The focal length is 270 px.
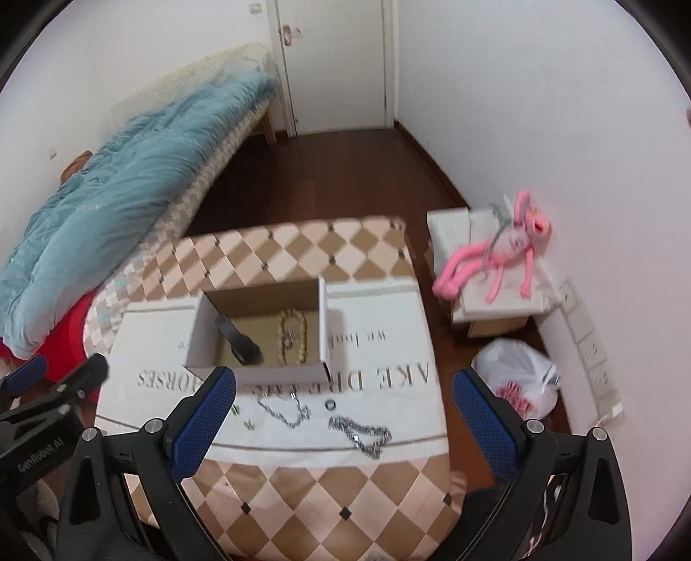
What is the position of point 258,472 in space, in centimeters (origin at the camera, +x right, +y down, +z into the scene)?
(-10.4, 21.9, 26.1)

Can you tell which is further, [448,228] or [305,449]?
[448,228]

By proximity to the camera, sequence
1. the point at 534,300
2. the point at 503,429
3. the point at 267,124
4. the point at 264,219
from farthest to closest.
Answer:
the point at 267,124 → the point at 264,219 → the point at 534,300 → the point at 503,429

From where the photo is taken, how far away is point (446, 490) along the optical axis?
0.234 meters

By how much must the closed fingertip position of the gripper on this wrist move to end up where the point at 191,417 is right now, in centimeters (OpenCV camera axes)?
(-5.0, 0.4, -6.0)

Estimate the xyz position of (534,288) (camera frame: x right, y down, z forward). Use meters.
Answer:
(0.590, -0.015, 0.669)

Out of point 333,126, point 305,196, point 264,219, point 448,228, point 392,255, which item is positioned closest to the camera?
point 392,255

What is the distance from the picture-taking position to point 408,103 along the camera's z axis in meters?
1.582

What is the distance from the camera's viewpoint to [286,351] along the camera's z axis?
0.359 meters

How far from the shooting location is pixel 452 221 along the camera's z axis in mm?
854

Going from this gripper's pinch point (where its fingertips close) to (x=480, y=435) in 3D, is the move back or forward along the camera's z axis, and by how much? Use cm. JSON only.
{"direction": "back", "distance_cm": 5.1}

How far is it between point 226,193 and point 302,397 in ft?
5.124

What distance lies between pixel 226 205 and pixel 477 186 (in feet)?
4.428

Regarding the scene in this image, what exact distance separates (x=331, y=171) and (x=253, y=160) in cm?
70.1

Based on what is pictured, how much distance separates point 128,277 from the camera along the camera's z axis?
463 millimetres

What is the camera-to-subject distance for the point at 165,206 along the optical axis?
23.36 inches

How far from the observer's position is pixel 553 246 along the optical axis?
603 millimetres

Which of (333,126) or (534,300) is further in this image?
(333,126)

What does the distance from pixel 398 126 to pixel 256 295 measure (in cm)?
223.0

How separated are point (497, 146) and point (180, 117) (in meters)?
1.733

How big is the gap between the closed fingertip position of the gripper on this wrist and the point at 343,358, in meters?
0.227

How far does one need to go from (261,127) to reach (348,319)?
2.212 m

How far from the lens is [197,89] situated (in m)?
1.300

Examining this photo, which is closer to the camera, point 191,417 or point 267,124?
point 191,417

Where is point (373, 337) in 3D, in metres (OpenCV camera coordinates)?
(0.042, 0.061, 0.367)

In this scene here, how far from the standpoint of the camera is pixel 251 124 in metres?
1.241

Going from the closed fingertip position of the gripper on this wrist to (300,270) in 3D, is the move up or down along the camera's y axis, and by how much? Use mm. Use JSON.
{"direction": "up", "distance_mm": 76}
